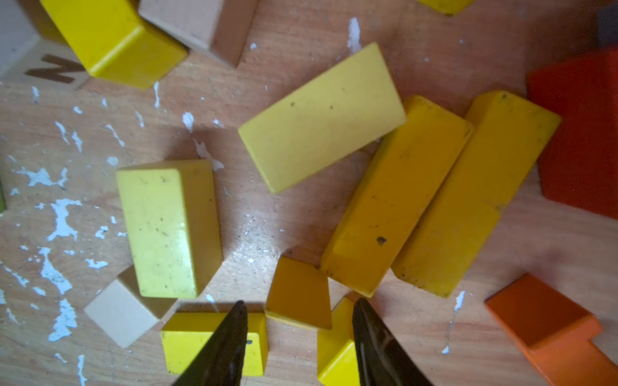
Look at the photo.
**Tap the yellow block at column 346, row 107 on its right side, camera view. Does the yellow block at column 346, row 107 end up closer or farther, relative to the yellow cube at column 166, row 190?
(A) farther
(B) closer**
(B) closer

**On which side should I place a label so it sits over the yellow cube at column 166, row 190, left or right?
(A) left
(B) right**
(A) left

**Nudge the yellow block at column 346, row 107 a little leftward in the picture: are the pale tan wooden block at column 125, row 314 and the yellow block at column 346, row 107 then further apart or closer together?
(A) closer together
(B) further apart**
(A) closer together

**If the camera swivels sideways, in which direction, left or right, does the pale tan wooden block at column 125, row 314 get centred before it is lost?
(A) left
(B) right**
(A) left

